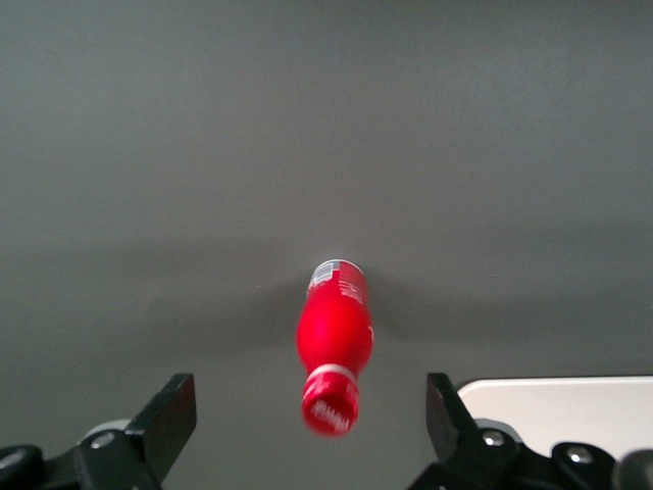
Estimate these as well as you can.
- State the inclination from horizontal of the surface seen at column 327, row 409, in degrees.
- 6°.
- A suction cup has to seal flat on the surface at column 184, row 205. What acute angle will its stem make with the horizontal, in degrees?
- 90°.
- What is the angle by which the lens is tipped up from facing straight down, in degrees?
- 13°.
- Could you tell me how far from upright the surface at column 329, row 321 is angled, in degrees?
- 16°.
